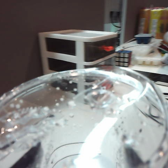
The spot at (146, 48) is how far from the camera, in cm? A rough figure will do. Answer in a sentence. The distance from the camera to the spot at (146, 48) is 66 cm.
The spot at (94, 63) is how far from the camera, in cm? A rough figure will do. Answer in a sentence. The distance from the camera to the spot at (94, 63) is 35 cm.
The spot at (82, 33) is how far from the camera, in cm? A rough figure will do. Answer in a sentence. The distance from the camera to the spot at (82, 33) is 39 cm.
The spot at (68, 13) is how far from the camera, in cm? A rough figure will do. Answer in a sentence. The distance from the camera to the spot at (68, 13) is 47 cm.
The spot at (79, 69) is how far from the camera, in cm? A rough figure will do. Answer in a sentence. The distance from the camera to the spot at (79, 69) is 36 cm.
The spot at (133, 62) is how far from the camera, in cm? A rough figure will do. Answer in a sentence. The distance from the camera to the spot at (133, 62) is 68 cm.
